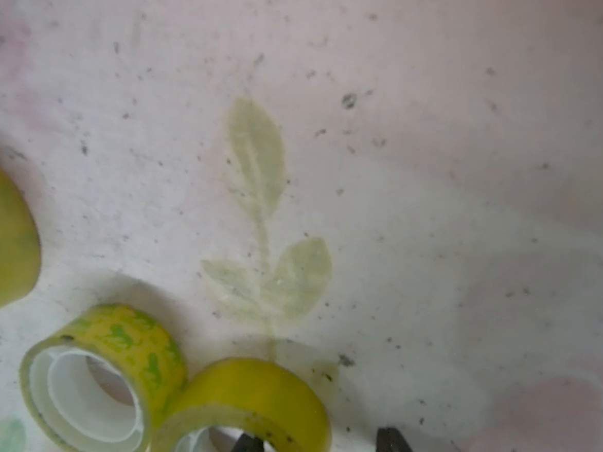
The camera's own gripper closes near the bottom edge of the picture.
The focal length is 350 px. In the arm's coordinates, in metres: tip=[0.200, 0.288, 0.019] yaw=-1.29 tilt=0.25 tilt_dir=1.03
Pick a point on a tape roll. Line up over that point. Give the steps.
Tape roll: pixel (244, 394)
Going straight down, the gripper lands at: (317, 450)
Offset right in the picture ≈ -0.018 m
Offset up in the picture ≈ 0.018 m
Picture right, in the arm's axes = (cos(yaw), sin(yaw)) = (cos(-1.29), sin(-1.29)) = (0.277, -0.961)
Picture up, in the arm's axes = (-sin(yaw), cos(yaw)) = (0.961, 0.277)
Move = offset right * picture right + offset up * picture up = -0.018 * (0.277, -0.961) + 0.018 * (0.961, 0.277) = (0.012, 0.022) m
Goal = tip + move = (0.200, 0.288) + (0.012, 0.022) = (0.212, 0.310) m
Length of the move = sqrt(0.012^2 + 0.022^2) = 0.025 m
Lined up before the move (within 0.02 m)? 0.025 >= 0.02, so no
